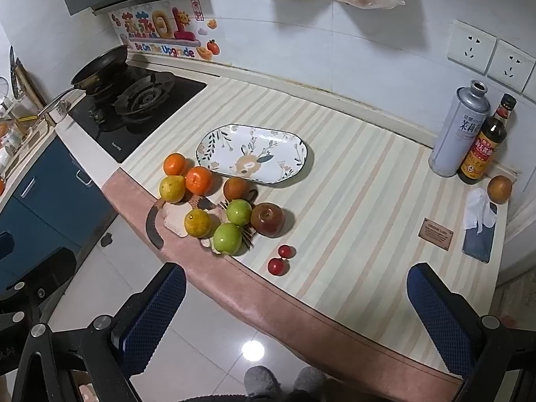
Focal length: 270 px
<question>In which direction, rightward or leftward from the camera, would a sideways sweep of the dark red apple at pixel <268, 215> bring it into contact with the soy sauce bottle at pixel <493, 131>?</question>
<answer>rightward</answer>
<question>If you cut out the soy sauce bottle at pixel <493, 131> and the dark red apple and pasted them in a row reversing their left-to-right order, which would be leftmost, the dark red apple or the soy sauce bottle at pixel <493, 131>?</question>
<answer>the soy sauce bottle</answer>
